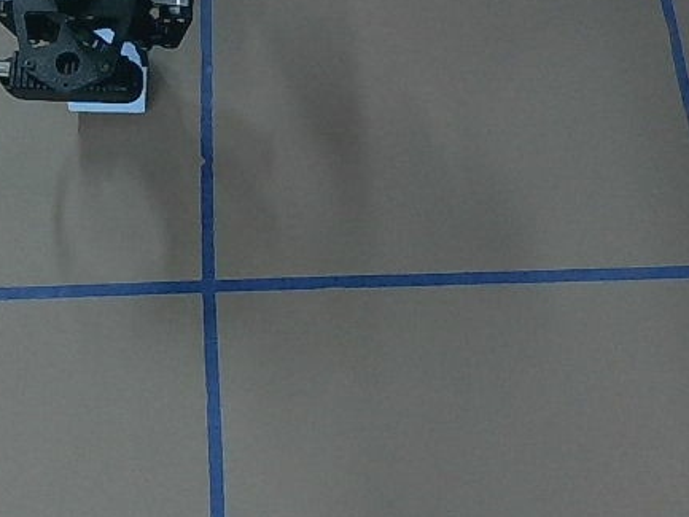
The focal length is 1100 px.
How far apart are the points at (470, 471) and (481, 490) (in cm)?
1.5
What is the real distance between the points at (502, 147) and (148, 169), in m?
0.286
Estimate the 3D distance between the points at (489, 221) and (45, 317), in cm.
35.1
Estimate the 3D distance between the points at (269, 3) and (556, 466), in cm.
43.6
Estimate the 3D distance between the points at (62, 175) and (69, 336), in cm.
13.0
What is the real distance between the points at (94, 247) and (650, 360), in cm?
42.9
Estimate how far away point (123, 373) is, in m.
0.807
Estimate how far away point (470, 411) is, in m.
0.807
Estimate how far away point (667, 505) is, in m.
0.783
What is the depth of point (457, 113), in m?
0.903
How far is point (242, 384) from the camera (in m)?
0.805
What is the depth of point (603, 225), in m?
0.874
